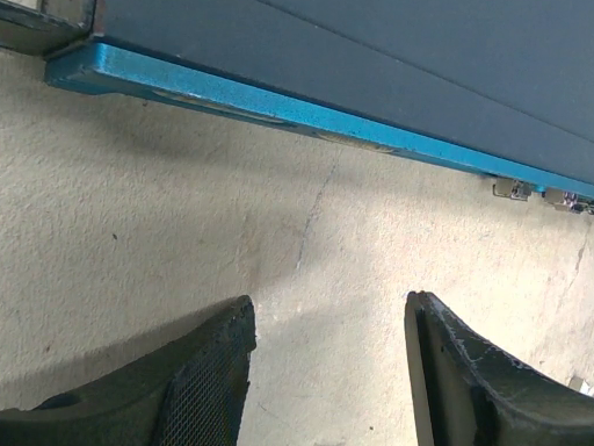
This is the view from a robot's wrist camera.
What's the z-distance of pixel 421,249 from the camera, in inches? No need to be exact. Approximately 8 in.
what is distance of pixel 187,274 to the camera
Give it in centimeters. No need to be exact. Approximately 14 cm.
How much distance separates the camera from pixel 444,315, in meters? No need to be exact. Roughly 0.13 m.
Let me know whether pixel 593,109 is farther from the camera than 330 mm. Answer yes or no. No
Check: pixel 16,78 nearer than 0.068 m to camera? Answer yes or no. No
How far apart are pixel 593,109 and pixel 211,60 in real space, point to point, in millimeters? Roughly 154 mm in a straight line.
